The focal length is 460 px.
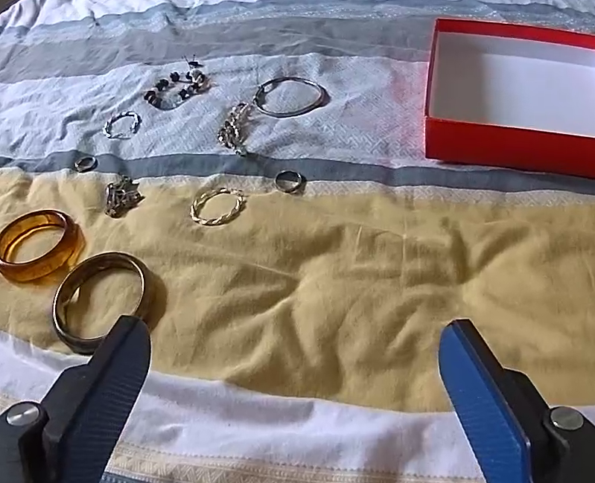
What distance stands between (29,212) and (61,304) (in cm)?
13.1

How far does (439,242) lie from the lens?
0.29 meters

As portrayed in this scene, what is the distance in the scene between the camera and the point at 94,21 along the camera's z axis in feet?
2.44

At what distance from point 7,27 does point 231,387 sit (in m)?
1.04

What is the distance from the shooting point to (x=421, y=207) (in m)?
0.32

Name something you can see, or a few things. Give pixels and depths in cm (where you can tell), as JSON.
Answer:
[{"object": "empty red box", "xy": [538, 100], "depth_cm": 38.6}, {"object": "silver bangle", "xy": [289, 97]}, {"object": "amber bangle", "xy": [37, 247]}, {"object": "dark brown bangle", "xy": [100, 299]}, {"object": "gold twisted ring", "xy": [218, 206]}]

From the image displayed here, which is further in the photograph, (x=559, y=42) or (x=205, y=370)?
(x=559, y=42)

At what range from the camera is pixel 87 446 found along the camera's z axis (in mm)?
75

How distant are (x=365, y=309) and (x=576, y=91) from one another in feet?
1.09

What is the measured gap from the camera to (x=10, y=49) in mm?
707

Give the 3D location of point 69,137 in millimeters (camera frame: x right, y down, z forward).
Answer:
(-242, -107, 435)

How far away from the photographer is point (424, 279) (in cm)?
27.6

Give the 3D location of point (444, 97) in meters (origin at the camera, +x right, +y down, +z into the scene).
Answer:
(0.141, -0.136, 0.407)

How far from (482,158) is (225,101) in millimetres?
261

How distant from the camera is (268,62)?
1.591 ft

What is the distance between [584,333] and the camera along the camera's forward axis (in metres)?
0.23

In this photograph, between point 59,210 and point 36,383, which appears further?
point 59,210

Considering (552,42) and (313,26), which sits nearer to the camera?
(552,42)
